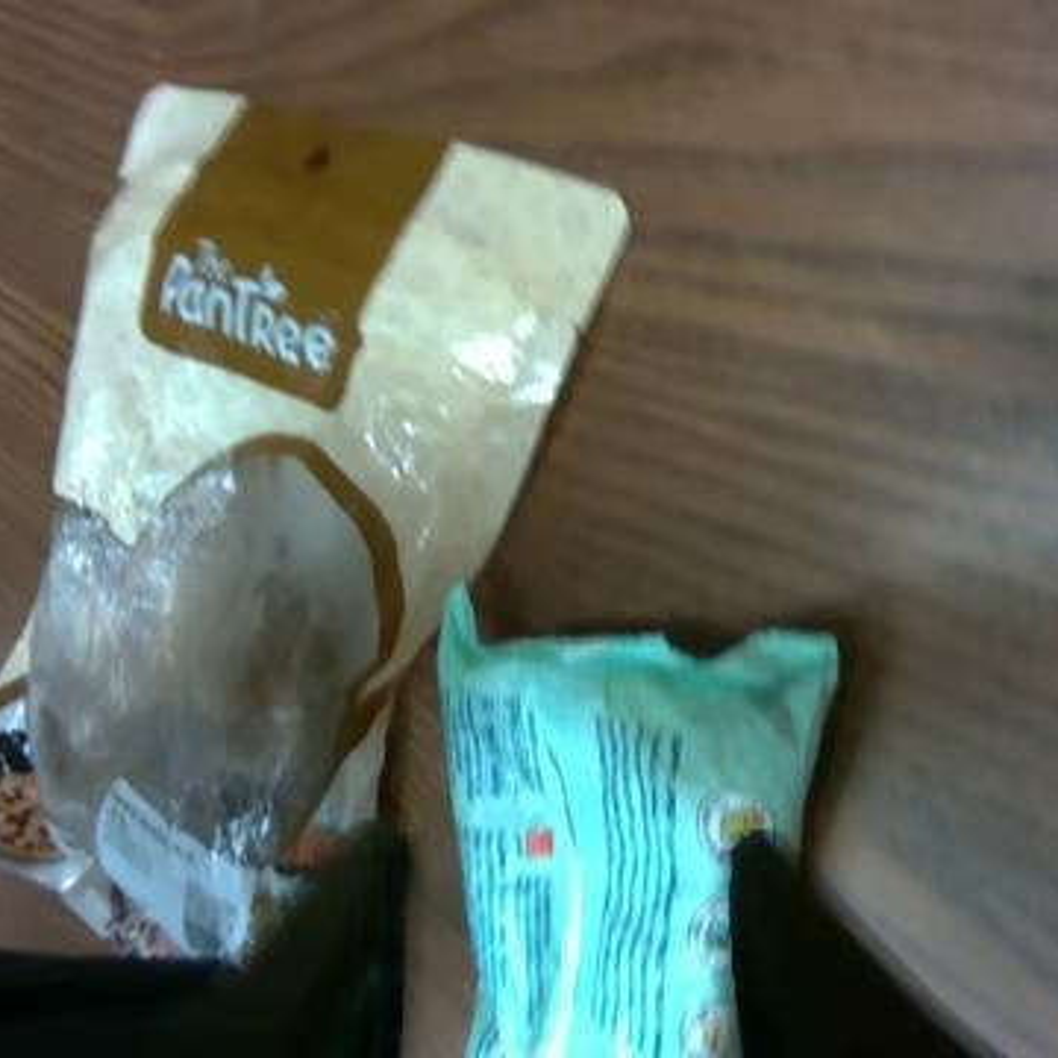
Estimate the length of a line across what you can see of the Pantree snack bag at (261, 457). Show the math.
Actual size ~ 18.8 cm
Edge pixels: (93, 852), (398, 136)
Size in pixels = sqrt((398 - 93)**2 + (852 - 136)**2) = 778 px
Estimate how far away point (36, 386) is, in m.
0.307
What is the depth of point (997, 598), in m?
0.157
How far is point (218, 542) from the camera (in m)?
0.220
